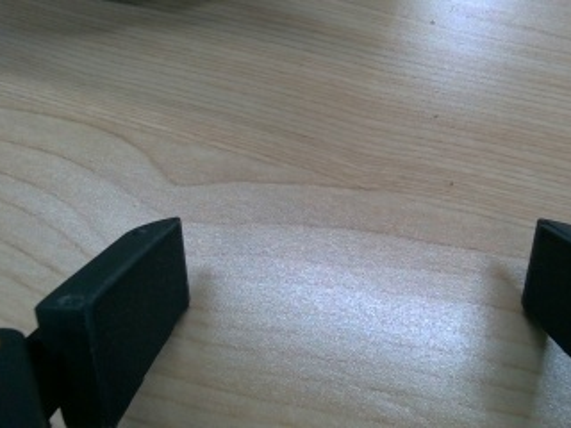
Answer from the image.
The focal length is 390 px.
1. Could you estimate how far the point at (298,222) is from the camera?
110 millimetres.
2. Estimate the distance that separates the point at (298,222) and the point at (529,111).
87 millimetres.
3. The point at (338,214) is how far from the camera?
110 millimetres.
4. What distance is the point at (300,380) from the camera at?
90 millimetres.
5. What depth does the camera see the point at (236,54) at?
145 millimetres.
